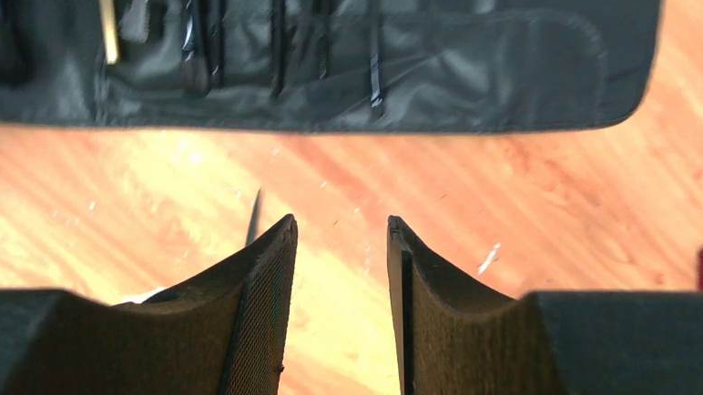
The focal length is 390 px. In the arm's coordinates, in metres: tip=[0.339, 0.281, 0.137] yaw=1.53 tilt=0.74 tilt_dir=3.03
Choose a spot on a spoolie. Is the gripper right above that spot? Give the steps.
Spoolie: at (1, 67)
Going straight down, the gripper lands at: (339, 179)
Gap right in the image ≈ -0.210 m
Gap up in the image ≈ 0.073 m
Image right, in the arm's axes = (cos(yaw), sin(yaw)) = (cos(1.53), sin(1.53)) = (0.041, 0.999)
Image up, in the arm's axes = (-sin(yaw), cos(yaw)) = (-0.999, 0.041)
Move = gap right * image right + gap up * image up = -0.210 * (0.041, 0.999) + 0.073 * (-0.999, 0.041) = (-0.082, -0.207) m
Target = tip + move = (0.339, 0.281) + (-0.082, -0.207) = (0.257, 0.074) m
Length of the move = sqrt((-0.082)^2 + (-0.207)^2) = 0.223 m
Lined up (within 0.02 m)? 0.223 >= 0.02, so no
